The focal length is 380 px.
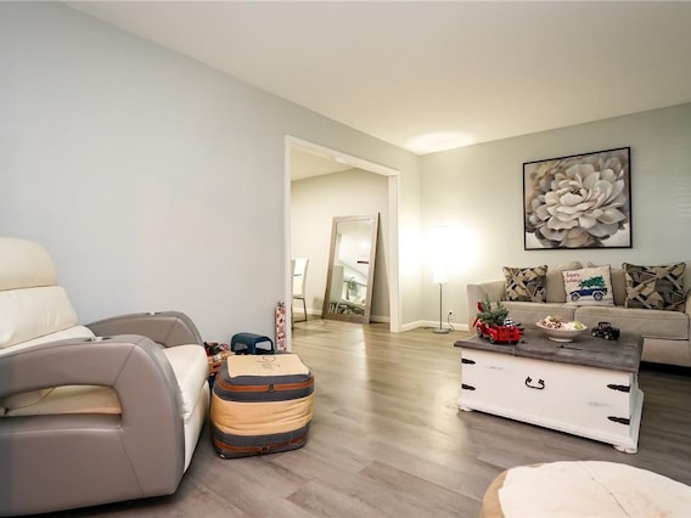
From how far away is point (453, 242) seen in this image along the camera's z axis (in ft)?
17.2

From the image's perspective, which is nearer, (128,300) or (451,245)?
(128,300)

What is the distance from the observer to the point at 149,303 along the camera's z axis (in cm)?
256

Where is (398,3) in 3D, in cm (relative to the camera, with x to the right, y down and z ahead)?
(31, -152, 226)

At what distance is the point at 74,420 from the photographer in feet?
4.44

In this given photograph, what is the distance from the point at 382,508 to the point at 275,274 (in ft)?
7.52

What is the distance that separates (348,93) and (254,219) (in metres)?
1.45

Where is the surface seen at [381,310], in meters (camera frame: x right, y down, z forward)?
(0.55, 0.80, 5.87)

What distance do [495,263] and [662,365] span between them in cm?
198

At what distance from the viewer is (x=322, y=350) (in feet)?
13.2

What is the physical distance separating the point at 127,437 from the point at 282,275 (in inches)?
87.2

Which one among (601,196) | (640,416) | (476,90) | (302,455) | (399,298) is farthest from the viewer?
(399,298)

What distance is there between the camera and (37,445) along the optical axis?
1284mm

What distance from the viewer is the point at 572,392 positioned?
2058 mm

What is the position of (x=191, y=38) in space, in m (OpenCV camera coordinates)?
(-1.06, -1.52, 2.60)

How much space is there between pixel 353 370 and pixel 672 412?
7.07ft

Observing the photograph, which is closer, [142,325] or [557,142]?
[142,325]

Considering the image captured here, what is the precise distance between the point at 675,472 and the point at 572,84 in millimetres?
3023

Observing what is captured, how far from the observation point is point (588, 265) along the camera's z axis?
415 cm

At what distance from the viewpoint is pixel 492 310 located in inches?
99.2

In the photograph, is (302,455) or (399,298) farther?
(399,298)

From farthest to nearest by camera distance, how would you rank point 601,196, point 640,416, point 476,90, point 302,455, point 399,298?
point 399,298
point 601,196
point 476,90
point 640,416
point 302,455

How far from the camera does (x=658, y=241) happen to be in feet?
12.9
